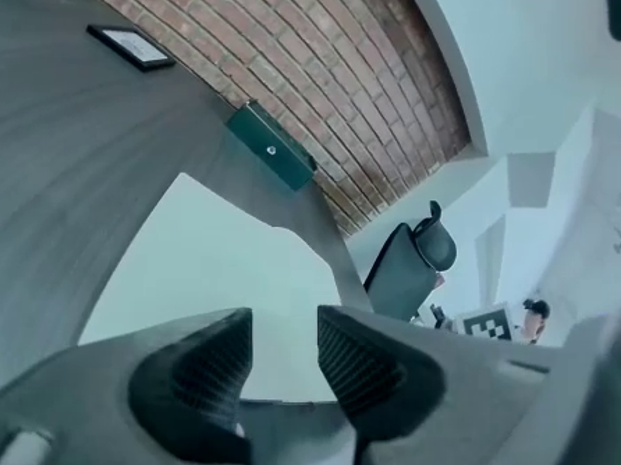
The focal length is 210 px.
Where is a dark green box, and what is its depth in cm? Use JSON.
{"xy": [251, 123], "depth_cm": 46.7}
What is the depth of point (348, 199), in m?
0.91
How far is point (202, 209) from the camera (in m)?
0.23
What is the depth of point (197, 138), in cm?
32.5
